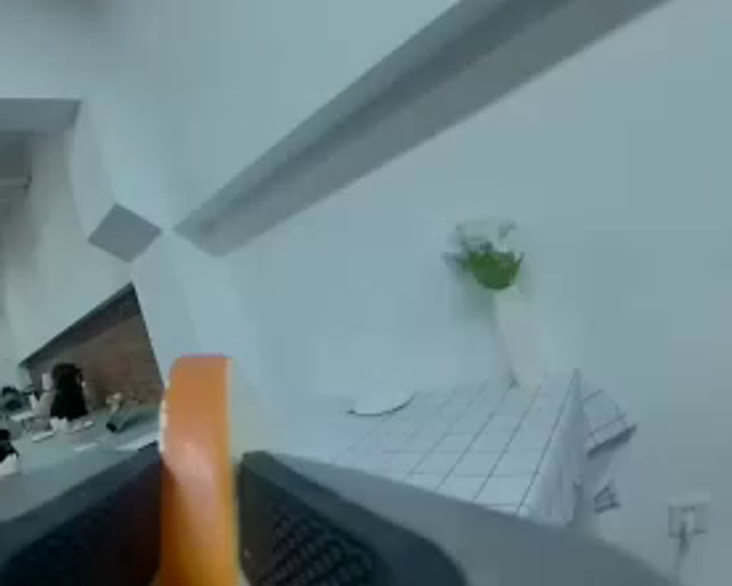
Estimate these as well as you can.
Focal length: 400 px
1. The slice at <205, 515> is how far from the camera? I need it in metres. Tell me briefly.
Maybe 0.1 meters.
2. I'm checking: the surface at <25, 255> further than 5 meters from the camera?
No
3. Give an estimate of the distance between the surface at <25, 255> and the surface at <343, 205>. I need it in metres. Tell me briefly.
About 3.8 meters.
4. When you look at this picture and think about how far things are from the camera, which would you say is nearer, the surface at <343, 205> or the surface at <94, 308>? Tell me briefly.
The closer one is the surface at <343, 205>.
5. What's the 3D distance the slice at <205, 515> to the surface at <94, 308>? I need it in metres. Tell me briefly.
Around 2.6 meters, point to point.
